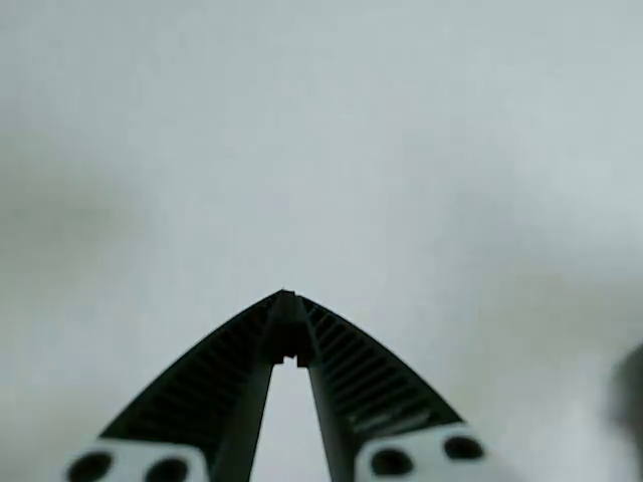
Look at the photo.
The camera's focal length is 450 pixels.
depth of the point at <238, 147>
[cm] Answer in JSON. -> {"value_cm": 24.6}
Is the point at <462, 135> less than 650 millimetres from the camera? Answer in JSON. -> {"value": true}
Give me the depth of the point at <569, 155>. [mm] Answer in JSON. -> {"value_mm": 283}
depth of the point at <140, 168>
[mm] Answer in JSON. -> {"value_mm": 234}
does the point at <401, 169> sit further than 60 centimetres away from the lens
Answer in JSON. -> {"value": false}
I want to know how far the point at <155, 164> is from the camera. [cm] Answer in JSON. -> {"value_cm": 23.6}
